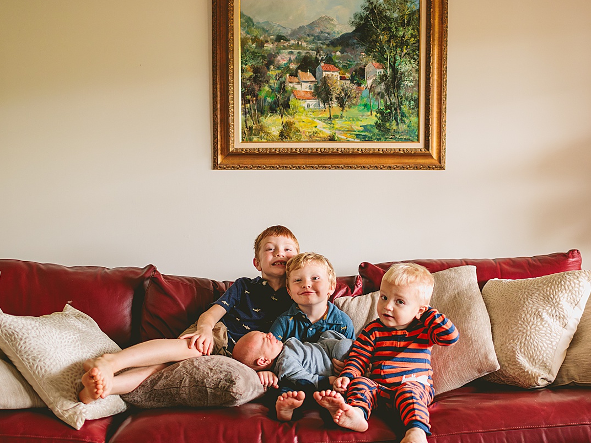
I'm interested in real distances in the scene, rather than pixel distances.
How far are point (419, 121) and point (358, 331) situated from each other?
3.81 feet

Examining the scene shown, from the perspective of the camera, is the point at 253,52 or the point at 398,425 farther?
the point at 253,52

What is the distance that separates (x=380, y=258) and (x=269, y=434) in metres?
1.31

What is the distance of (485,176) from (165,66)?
1707 millimetres

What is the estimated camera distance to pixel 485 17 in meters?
2.62

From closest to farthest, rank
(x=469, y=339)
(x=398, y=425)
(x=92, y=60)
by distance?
(x=398, y=425)
(x=469, y=339)
(x=92, y=60)

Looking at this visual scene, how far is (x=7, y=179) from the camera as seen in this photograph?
8.53ft

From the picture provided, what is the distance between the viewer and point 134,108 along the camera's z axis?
8.54 feet

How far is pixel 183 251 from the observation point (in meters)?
2.64

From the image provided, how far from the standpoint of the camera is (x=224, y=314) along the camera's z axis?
6.83 ft

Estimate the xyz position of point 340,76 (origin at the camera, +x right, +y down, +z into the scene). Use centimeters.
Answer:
(23, -73, 262)

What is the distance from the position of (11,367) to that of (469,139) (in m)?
2.23

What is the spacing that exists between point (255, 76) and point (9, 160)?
4.28ft

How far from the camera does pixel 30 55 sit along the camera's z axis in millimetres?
2583

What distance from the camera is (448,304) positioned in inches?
80.1

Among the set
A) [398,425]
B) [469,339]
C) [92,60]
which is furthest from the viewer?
[92,60]

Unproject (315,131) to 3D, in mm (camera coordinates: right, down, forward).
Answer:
(102, -456, 2639)

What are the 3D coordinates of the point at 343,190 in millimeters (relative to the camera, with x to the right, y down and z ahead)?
(245, -155, 2647)

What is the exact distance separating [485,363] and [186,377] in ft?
3.44

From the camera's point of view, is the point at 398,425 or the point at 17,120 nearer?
the point at 398,425

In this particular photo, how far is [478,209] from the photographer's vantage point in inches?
105

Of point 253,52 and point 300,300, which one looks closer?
point 300,300

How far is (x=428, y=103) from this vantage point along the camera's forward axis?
262 centimetres
